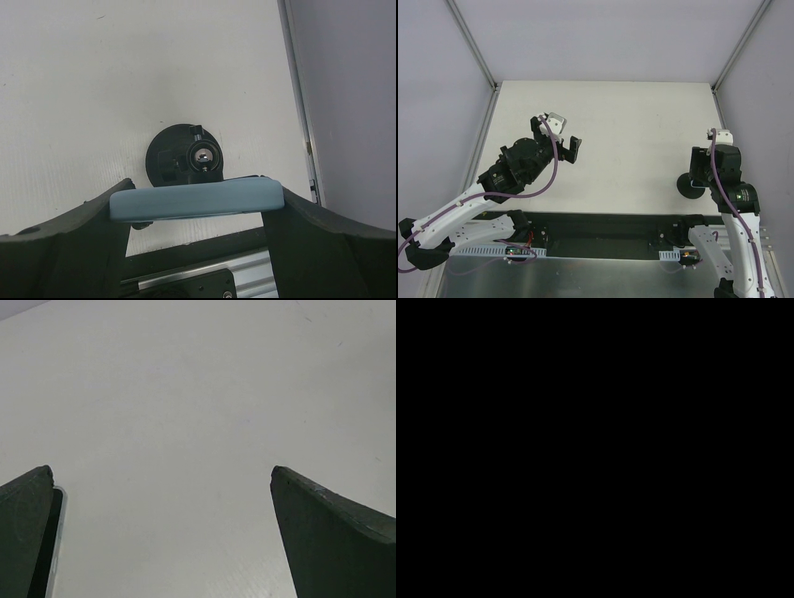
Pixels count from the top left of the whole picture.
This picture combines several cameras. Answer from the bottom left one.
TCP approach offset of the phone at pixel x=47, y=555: 8.3 cm
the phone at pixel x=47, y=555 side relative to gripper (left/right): Left
